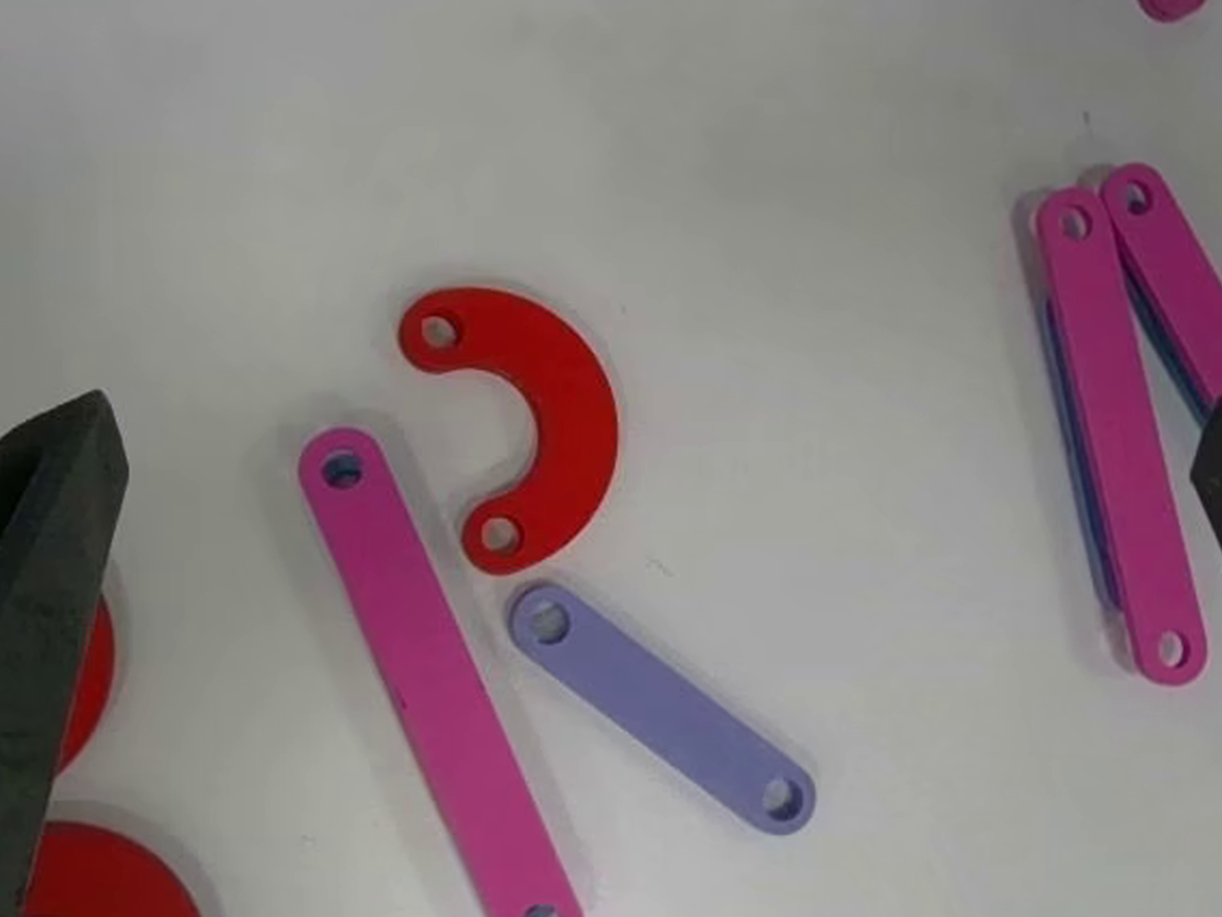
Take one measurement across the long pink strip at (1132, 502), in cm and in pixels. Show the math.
Real size ~ 13.0 cm
Edge pixels: (1062, 190), (1174, 683)
Size in the image = sqrt((1174 - 1062)**2 + (683 - 190)**2) = 506 px
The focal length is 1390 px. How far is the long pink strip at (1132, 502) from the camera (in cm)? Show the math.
Depth = focal length * real size / size in the image = 1390 * 13.0 / 506 = 35.7 cm
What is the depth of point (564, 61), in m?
0.35
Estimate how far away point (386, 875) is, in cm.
31.9
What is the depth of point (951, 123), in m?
0.37
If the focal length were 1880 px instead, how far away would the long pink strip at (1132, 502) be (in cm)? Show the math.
Depth = focal length * real size / size in the image = 1880 * 13.0 / 506 = 48.3 cm
